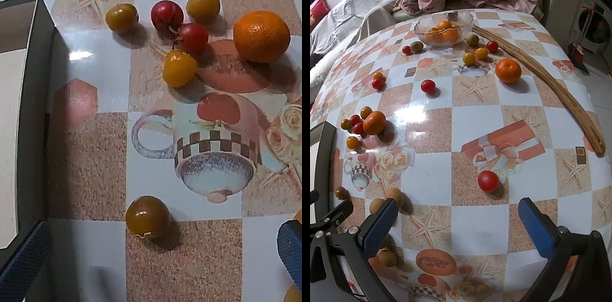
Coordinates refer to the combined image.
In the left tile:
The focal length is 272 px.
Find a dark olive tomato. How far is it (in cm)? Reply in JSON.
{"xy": [147, 216], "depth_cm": 12.9}
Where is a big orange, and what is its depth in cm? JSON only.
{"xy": [261, 36], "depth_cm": 14.4}
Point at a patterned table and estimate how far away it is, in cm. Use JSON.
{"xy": [195, 286], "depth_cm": 13.7}
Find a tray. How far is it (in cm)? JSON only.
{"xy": [37, 123], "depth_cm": 14.7}
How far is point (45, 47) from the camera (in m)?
0.162
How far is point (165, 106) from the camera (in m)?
0.163
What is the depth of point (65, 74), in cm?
16.8
